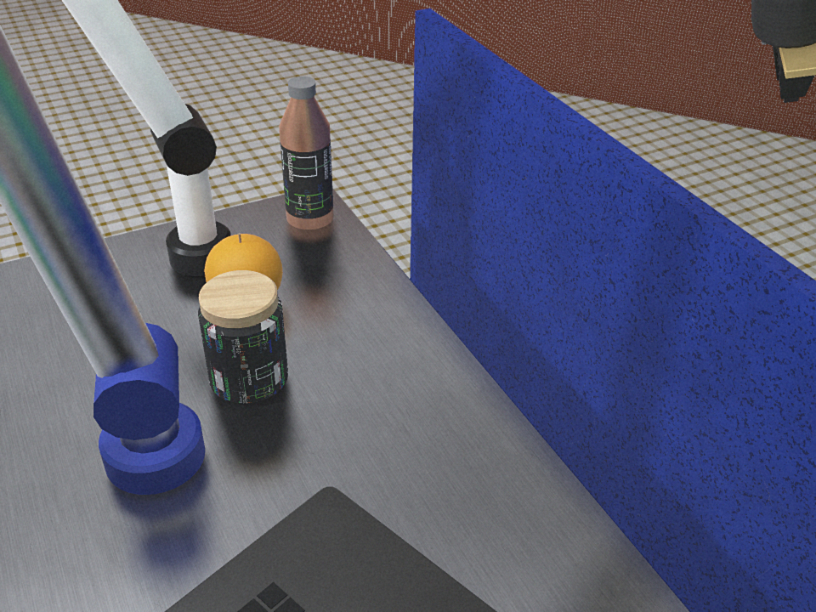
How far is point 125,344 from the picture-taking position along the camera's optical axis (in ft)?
2.214

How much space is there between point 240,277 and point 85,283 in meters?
0.197

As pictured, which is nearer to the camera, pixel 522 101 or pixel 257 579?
pixel 257 579

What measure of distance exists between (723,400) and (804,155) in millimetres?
2384

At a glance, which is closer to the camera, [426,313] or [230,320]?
[230,320]

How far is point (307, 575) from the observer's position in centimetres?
68.2

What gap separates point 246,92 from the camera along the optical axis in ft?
10.379

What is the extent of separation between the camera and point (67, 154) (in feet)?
9.201

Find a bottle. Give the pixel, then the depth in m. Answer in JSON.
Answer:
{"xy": [306, 158], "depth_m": 1.008}

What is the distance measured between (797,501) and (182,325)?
597mm

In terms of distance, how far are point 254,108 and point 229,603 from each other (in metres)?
2.594

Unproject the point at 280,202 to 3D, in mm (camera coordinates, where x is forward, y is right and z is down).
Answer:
(1113, -158, -127)

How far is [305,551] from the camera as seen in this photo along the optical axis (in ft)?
2.293

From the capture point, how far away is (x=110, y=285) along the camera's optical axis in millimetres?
647

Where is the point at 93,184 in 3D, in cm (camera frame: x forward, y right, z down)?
(266.5, -93.0, -35.8)

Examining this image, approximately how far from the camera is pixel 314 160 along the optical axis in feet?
3.319

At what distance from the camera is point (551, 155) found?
90.3 cm
